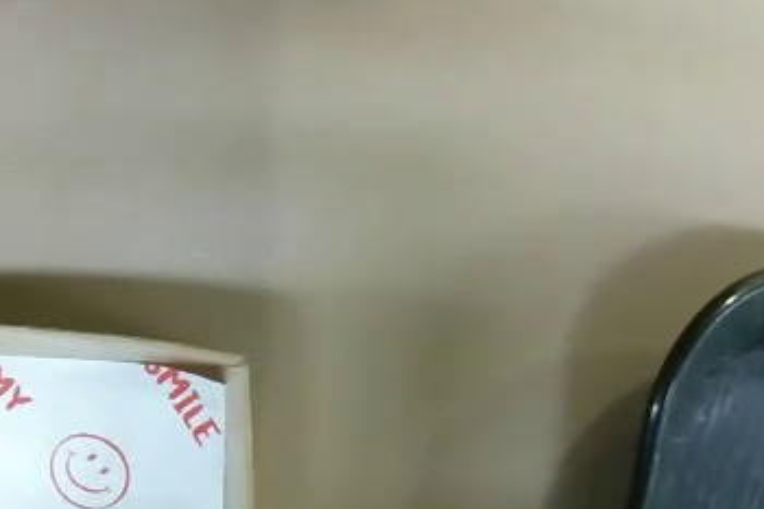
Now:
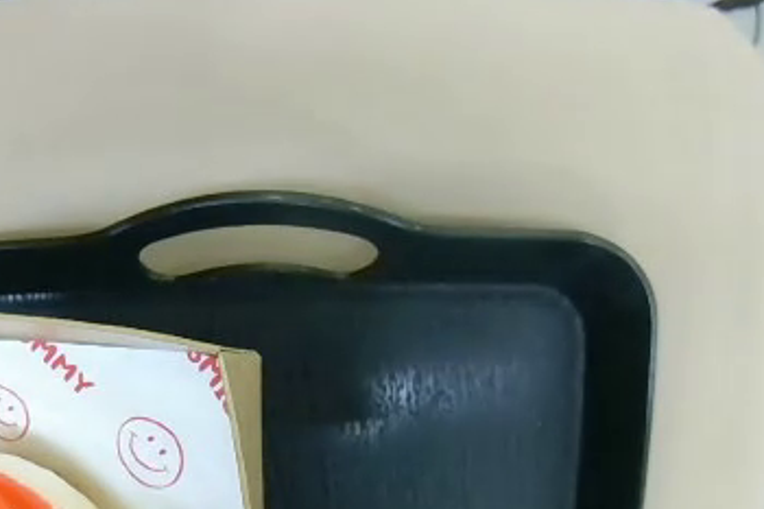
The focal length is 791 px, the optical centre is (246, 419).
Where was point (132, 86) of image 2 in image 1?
out of view
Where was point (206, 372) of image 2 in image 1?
moved
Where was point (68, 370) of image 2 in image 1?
moved
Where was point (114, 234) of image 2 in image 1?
out of view
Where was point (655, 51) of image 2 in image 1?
out of view
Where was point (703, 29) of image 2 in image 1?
out of view
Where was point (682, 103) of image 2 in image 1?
out of view
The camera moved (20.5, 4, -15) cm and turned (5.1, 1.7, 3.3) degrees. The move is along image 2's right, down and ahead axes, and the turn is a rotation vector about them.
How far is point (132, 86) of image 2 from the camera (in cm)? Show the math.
In image 1: out of view, so can't triangulate
Depth by eye: about 28.0 cm
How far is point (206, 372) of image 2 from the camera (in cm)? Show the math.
In image 1: it moved, so can't triangulate
Depth by eye: about 15.1 cm
